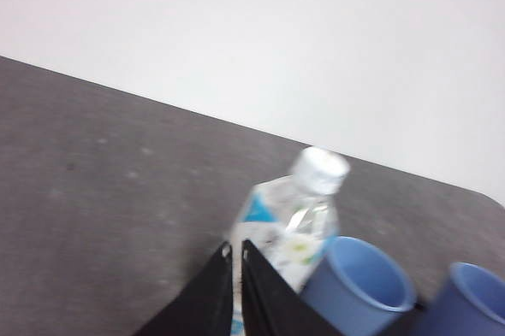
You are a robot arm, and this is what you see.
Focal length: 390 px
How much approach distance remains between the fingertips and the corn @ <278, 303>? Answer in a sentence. This photo doesn't show any corn.
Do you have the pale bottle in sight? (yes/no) yes
